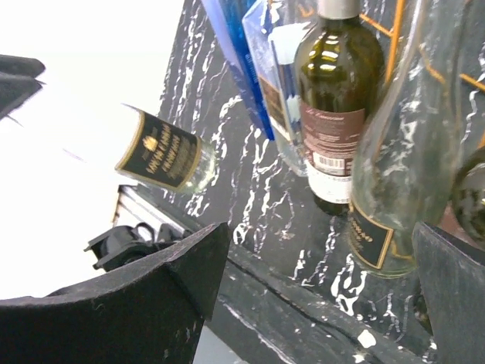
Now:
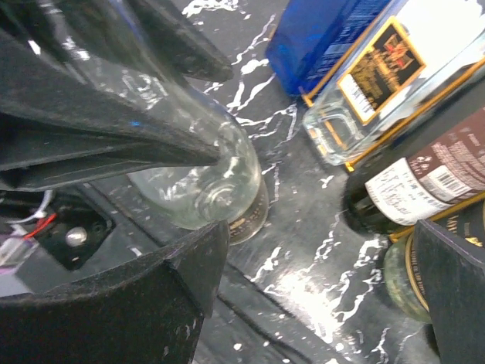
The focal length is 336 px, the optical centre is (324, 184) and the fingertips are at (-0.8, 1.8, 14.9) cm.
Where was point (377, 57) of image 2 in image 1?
[268, 99]
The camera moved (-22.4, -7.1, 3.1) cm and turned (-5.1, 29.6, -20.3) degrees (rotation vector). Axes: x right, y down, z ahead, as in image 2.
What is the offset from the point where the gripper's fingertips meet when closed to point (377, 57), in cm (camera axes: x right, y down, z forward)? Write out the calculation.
In image 1: (268, 99)
Lens distortion: small
Corrected for the turn = (268, 99) rotated by (5.1, -29.6, 20.3) degrees = (104, -13)
Disparity in x = 104 − 377 = -273 px
Pixels from centre = 104 − 324 = -220 px
Depth = (focal length × move right − pixels from centre × move ahead) / disparity = (336 × (-22.4) − (-220) × 3.1) / (-273) = (-7526.4 − (-682)) / (-273) = -6844.4 / (-273) = 25.1 cm
Right of the camera = (x − centre x) × depth / focal length = (377 − 324) × 25.1 / 336 = 4.0 cm
Down from the camera = (y − centre y) × depth / focal length = (57 − 184) × 25.1 / 336 = -9.5 cm
Offset = (right, down, depth) − fingertips = (4.0, -9.5, 25.1) − (-0.8, 1.8, 14.9) = (4.8, -11.3, 10.2) cm
Between the fingers? no
